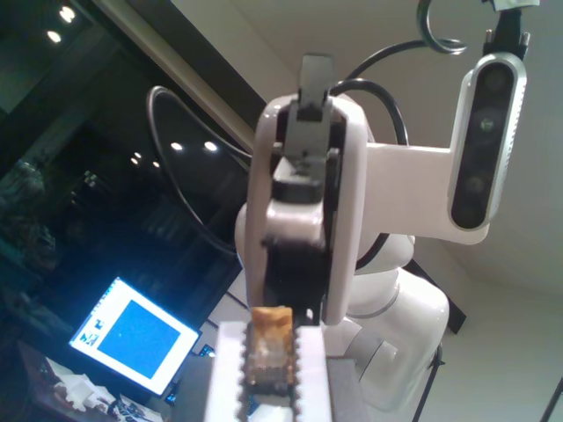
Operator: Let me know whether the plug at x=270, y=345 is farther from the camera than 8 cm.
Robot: yes
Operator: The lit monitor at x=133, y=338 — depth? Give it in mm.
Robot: That's 2019 mm.
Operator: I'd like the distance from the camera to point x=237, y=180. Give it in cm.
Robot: About 312.6 cm.
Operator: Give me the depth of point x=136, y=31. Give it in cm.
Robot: 261.0 cm.
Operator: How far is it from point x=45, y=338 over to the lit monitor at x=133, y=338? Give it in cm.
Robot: Straight line: 55.7 cm.
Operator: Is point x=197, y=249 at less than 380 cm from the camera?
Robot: yes
